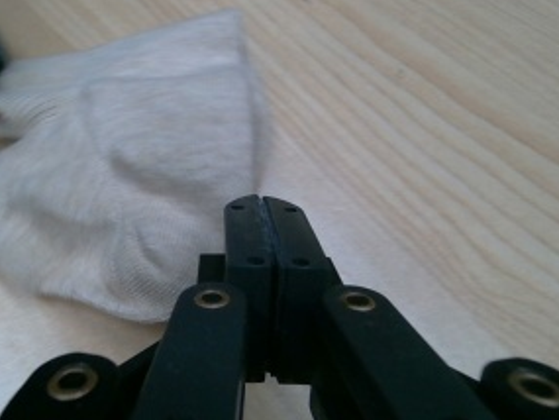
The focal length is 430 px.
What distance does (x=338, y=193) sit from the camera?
0.138 m

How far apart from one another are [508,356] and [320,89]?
103 mm

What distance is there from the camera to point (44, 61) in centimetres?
13.1

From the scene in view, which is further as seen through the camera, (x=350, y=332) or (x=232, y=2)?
(x=232, y=2)

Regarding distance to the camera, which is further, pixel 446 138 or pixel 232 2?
pixel 232 2

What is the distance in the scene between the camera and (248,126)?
0.370 feet

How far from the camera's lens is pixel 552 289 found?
0.438 feet

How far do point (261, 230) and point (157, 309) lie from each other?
0.028 meters

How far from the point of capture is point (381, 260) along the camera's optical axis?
0.129 m

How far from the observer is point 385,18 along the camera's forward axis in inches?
7.44

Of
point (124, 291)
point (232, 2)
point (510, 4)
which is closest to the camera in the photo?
point (124, 291)

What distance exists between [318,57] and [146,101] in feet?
0.281

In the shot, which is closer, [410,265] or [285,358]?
[285,358]

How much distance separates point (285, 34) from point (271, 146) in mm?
58

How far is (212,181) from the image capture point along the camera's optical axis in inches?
3.90

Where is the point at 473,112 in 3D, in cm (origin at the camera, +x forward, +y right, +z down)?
(16.7, 7.0, -3.6)

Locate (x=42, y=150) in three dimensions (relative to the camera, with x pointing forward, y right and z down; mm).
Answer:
(100, -59, -15)

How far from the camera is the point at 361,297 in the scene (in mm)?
75

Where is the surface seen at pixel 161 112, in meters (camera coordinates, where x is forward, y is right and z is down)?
(0.105, -0.030, -0.025)

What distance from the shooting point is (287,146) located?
0.145 m

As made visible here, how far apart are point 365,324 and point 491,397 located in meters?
0.018

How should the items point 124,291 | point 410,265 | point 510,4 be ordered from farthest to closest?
point 510,4 > point 410,265 > point 124,291

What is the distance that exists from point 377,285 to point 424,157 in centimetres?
5.2
